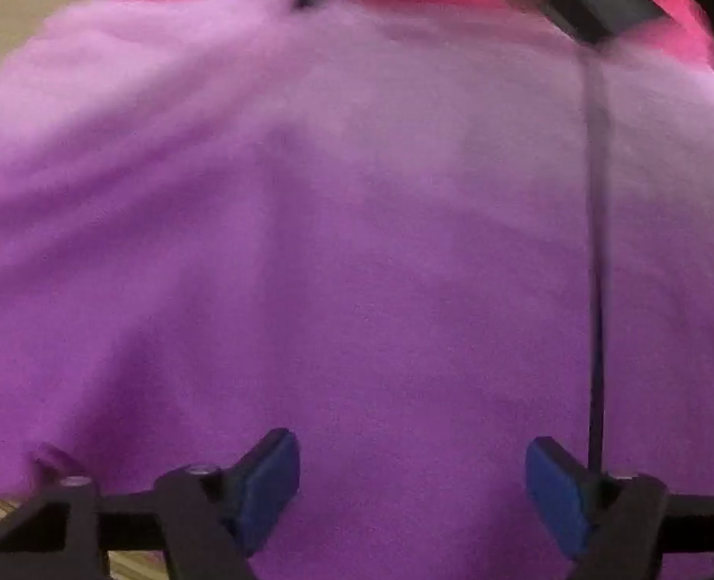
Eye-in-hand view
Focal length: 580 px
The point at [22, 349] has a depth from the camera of 18.1 cm.
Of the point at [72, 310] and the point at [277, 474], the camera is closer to the point at [277, 474].
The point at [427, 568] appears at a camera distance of 13.6 cm.
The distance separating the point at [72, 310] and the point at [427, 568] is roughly 14.6 cm.
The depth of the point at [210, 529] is 7.9 cm.
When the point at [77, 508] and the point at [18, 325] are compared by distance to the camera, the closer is the point at [77, 508].
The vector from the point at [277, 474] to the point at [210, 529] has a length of 3.6 cm.
